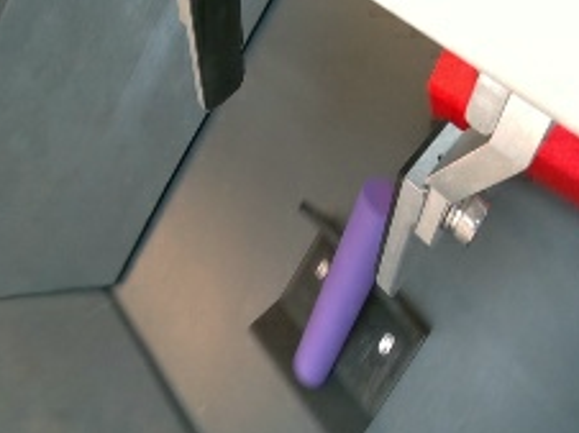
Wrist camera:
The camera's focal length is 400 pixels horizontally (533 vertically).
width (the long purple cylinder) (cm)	2.8
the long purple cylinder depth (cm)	27.8
